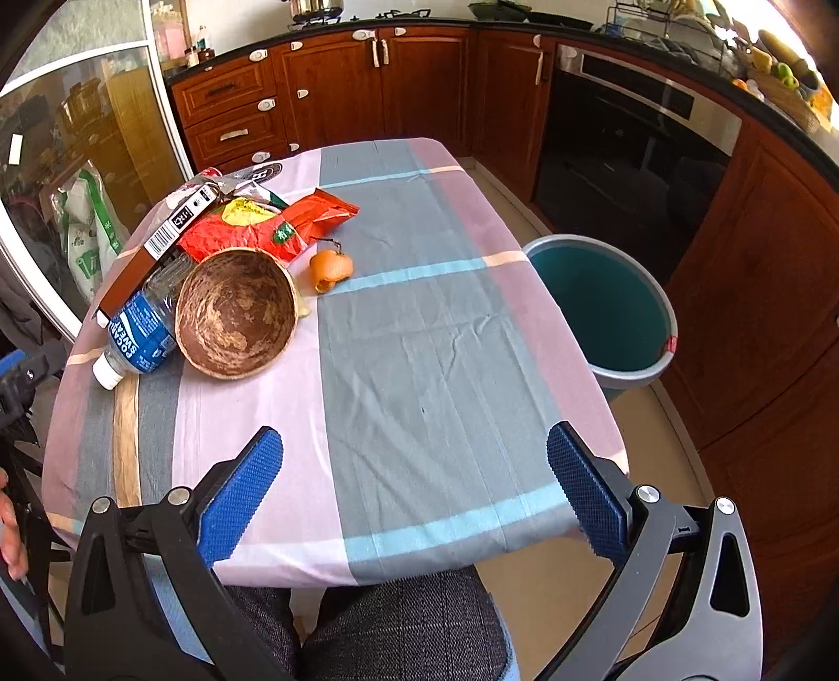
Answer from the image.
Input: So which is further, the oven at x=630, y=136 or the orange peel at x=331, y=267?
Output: oven
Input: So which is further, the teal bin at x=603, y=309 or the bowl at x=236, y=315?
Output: teal bin
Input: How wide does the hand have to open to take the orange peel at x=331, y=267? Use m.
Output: 0.041
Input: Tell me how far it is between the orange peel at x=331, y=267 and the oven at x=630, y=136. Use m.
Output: 0.744
